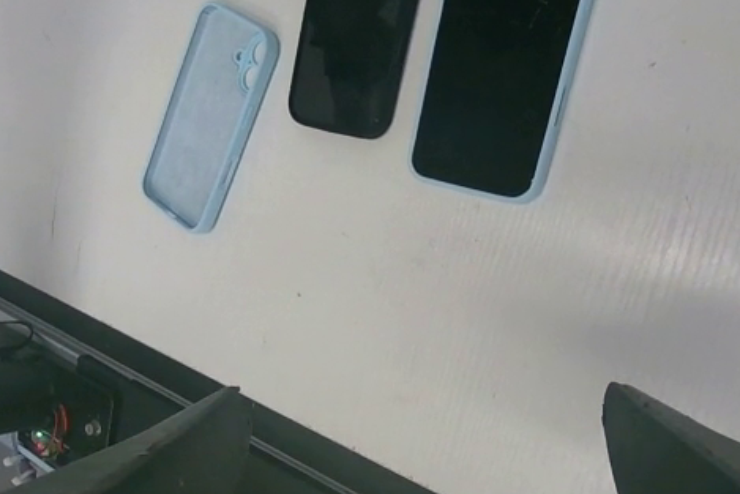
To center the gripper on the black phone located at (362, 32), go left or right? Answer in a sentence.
To reach the black phone located at (362, 32), the hand has to go left.
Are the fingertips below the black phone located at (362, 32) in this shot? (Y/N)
Y.
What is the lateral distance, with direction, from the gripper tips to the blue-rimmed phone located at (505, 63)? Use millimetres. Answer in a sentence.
Centering the tool tip on the blue-rimmed phone located at (505, 63) calls for a sideways translation of 40 mm right.
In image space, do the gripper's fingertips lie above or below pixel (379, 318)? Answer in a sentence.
The gripper's fingertips appear below pixel (379, 318) in the picture.
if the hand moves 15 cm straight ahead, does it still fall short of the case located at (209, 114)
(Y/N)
Y
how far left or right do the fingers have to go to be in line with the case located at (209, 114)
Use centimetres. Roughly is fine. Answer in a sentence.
Lining my fingers up with the case located at (209, 114) takes a sideways move of 16 cm left.
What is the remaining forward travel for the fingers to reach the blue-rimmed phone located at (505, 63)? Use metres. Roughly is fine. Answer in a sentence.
Only counting the approach direction, the blue-rimmed phone located at (505, 63) is forward of the fingertip plane by 0.23 m.
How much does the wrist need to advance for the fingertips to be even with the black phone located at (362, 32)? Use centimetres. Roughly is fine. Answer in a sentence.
In the pointing direction, the distance still to close between the jaws and the black phone located at (362, 32) is 28 cm.
